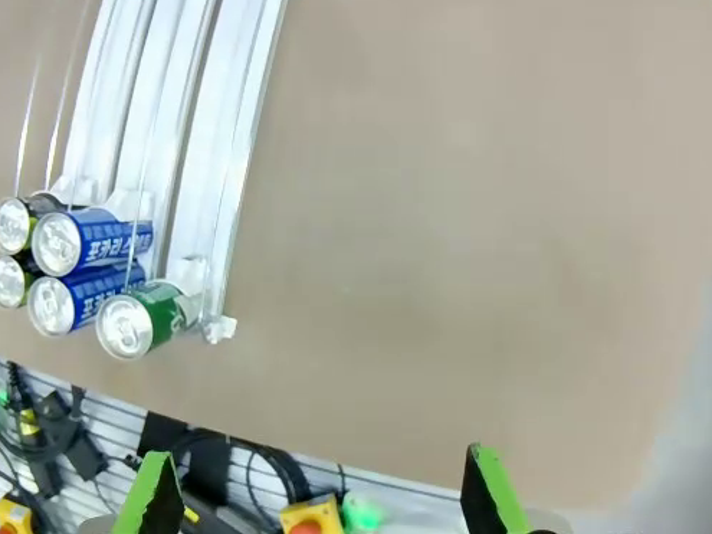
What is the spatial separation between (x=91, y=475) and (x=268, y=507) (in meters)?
0.298

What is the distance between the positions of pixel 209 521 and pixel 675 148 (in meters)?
0.749

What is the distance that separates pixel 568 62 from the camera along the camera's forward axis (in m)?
0.448

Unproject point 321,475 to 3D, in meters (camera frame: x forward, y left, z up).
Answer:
(0.684, 0.047, -0.290)

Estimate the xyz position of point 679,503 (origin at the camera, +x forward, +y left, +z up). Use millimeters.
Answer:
(1444, -1151, -803)

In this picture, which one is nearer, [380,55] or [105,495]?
[380,55]

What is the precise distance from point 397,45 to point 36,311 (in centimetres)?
40.1

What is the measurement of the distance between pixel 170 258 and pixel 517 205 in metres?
0.341

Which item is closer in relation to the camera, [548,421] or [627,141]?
[627,141]

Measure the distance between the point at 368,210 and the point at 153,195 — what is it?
21.6cm

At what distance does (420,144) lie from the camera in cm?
47.2

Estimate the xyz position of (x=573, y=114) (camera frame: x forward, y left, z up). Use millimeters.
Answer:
(454, -207, 147)

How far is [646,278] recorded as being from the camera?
18.39 inches

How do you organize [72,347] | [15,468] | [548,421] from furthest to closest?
[15,468] > [72,347] > [548,421]

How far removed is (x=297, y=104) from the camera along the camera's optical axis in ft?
1.565

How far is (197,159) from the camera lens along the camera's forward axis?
0.486 m

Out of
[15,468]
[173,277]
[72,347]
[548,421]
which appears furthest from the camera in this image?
[15,468]

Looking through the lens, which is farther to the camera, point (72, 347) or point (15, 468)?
point (15, 468)

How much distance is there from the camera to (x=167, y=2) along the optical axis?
1.538ft

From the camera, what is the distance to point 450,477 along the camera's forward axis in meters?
0.511

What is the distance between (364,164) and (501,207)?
133mm

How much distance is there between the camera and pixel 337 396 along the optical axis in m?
0.511

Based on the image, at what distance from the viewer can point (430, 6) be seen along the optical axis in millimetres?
452
